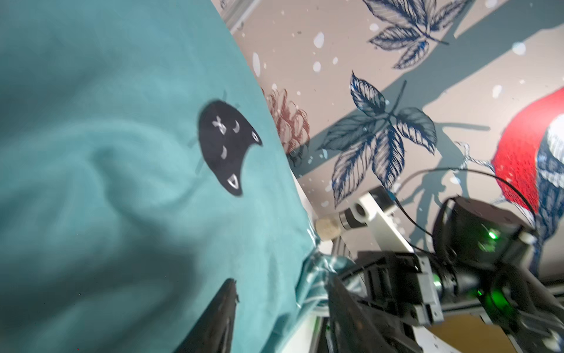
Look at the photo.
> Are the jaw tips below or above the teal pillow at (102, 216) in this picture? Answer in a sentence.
In the picture, the jaw tips are below the teal pillow at (102, 216).
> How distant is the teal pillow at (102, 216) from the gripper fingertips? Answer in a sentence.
The Euclidean distance from the gripper fingertips to the teal pillow is 3.2 inches.
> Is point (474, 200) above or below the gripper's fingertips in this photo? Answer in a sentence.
In the photo, point (474, 200) is above the gripper's fingertips.
